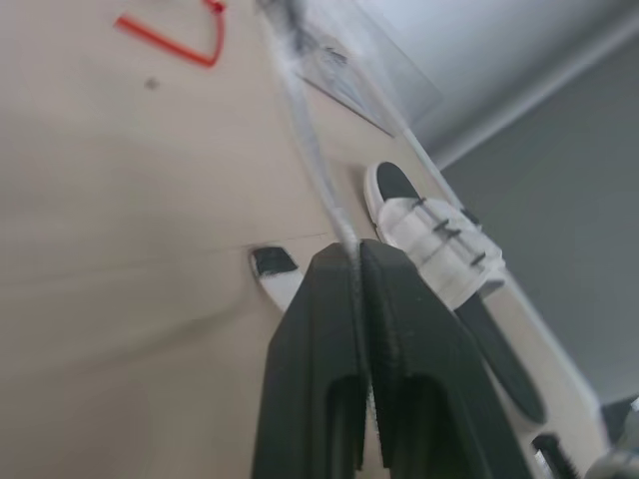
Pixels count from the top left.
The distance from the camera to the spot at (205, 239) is 19.1 cm.
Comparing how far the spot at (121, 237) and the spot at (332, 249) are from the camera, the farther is the spot at (121, 237).
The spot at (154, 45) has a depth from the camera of 25.1 cm.
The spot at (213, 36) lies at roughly 32.0 cm from the camera.
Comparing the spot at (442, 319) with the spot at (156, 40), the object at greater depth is the spot at (156, 40).
